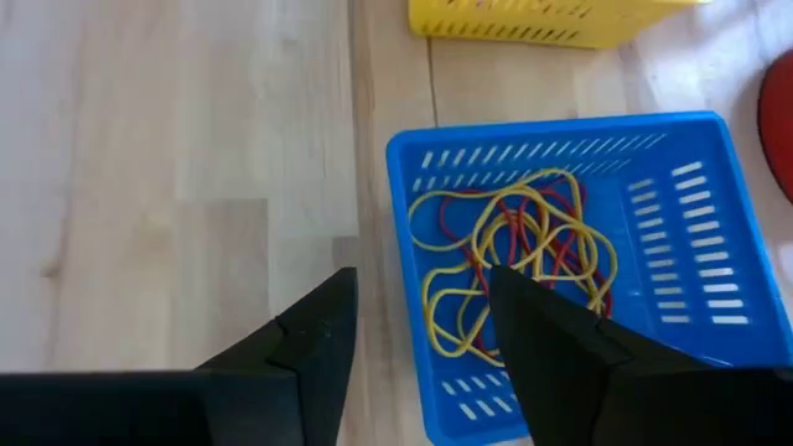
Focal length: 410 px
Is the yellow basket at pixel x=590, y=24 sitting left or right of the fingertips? right
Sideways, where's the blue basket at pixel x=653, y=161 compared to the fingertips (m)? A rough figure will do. right: 0.12 metres
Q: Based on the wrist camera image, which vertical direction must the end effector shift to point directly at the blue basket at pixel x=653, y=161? up
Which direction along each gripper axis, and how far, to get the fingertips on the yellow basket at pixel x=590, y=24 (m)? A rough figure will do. right: 0.09 metres / up: 0.08 metres / forward: 0.14 metres
